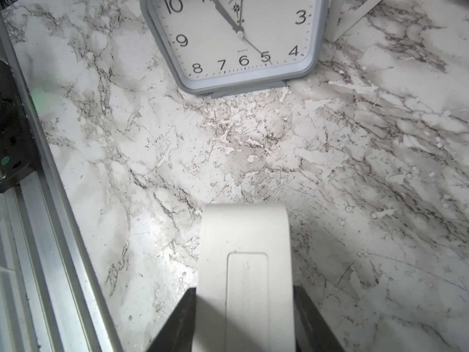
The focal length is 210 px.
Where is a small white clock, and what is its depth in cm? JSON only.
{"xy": [234, 46], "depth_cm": 20.8}
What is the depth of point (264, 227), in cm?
9.3
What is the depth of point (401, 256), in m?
0.168
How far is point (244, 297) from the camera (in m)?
0.084
